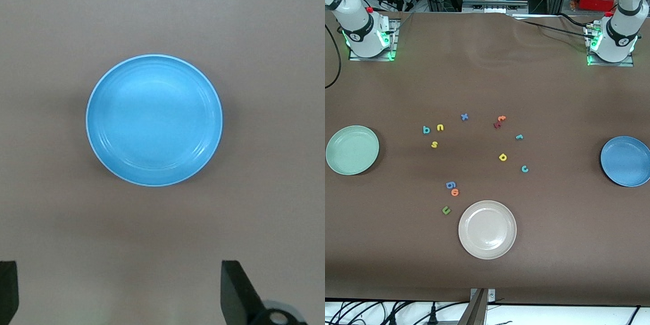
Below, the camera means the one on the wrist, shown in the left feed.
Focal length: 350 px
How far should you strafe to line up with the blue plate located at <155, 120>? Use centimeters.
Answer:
It comes to 3.0 centimeters right.
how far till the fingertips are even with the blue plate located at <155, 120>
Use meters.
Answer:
0.361 meters.
